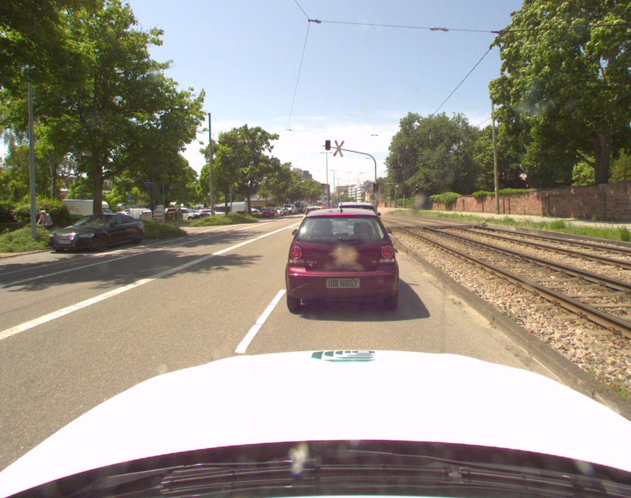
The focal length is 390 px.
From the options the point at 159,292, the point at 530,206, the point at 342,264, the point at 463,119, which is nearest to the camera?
the point at 342,264

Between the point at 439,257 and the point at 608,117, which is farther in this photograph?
the point at 608,117

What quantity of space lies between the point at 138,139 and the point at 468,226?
62.9ft

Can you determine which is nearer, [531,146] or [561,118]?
[561,118]

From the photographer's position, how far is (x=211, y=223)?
36.9m

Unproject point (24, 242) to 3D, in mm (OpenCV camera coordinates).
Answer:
(-11374, -353, 16175)

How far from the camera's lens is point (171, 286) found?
307 inches

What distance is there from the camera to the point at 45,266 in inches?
488

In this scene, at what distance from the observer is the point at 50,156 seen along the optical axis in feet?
70.5

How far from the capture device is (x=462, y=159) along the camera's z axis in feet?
209

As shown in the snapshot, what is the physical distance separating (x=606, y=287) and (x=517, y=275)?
1444mm

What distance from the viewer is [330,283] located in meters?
5.22

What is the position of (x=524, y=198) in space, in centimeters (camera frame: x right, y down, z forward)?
(1719, -413, 3086)

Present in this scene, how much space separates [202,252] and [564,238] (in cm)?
1361

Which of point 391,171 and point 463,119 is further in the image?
point 391,171

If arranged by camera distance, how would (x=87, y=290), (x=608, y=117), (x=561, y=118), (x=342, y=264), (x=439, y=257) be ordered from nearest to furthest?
(x=342, y=264) → (x=87, y=290) → (x=439, y=257) → (x=561, y=118) → (x=608, y=117)

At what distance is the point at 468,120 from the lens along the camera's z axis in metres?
67.2

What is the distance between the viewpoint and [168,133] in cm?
2087

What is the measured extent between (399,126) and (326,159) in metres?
18.3

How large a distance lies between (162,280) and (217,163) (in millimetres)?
32245

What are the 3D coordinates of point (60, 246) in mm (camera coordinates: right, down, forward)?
(-9598, -177, 15550)

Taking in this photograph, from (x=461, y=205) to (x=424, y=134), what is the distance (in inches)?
897

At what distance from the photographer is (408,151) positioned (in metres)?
69.1
